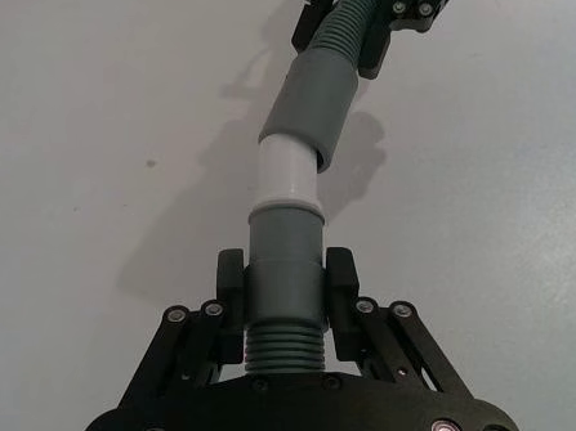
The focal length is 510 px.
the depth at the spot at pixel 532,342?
26.8 cm.
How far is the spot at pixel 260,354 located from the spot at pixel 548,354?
18.5 cm.
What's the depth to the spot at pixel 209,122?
34.5 cm.
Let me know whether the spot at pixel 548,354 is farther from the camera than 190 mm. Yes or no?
Yes.
